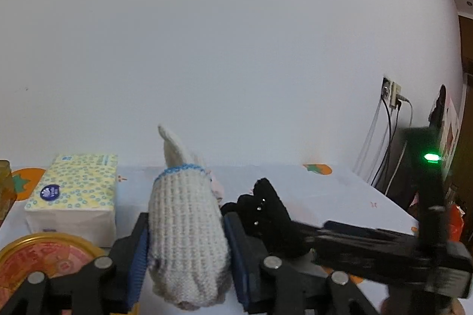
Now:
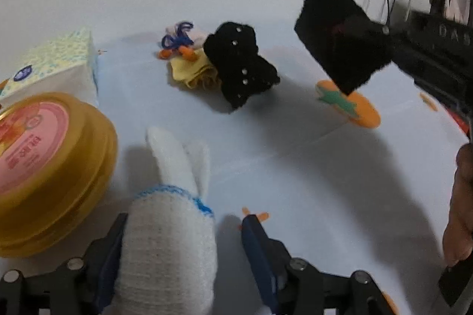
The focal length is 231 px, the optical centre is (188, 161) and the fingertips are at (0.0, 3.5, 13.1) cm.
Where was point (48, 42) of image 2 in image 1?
[76, 160]
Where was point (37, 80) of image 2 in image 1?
[65, 210]
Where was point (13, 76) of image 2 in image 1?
[40, 189]
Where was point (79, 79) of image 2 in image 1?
[104, 222]
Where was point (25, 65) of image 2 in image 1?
[53, 182]
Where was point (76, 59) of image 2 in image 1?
[104, 202]
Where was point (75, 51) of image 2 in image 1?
[103, 191]
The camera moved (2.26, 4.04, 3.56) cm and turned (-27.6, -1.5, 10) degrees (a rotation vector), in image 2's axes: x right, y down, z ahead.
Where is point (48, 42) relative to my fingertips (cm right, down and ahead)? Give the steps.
In image 1: (76, 160)
Lens distortion: too large to triangulate
Depth by eye ≈ 21.1 cm
Right of the camera ≈ -16.7 cm
Down from the camera ≈ -14.2 cm
Offset = (right, down, depth) - fingertips = (-16.7, -14.2, 21.1) - (0.0, 3.5, 13.1) = (-16.7, -17.7, 8.0) cm
If I closed now, would that point be between the fingertips? no
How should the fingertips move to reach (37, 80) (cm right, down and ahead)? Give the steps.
In image 1: (65, 210)
Lens distortion: too large to triangulate
Depth by eye ≈ 15.8 cm
Right of the camera ≈ -12.9 cm
Down from the camera ≈ -6.9 cm
Offset = (right, down, depth) - fingertips = (-12.9, -6.9, 15.8) - (0.0, 3.5, 13.1) = (-12.9, -10.4, 2.7) cm
If I closed now, would that point be between the fingertips? no
